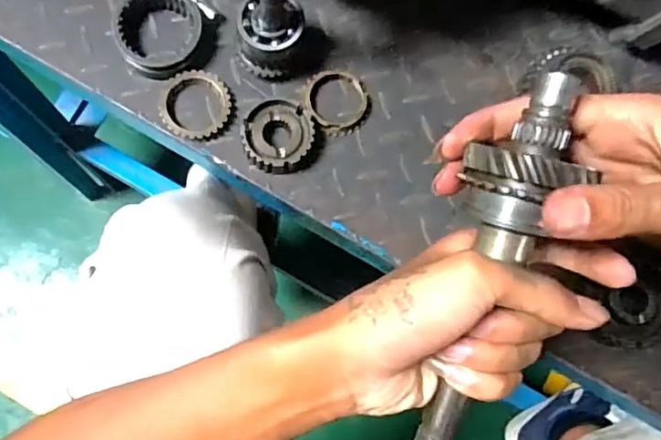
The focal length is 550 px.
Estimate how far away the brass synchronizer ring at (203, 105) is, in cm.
44.0
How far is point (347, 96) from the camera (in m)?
0.439
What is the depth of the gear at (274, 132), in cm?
43.6
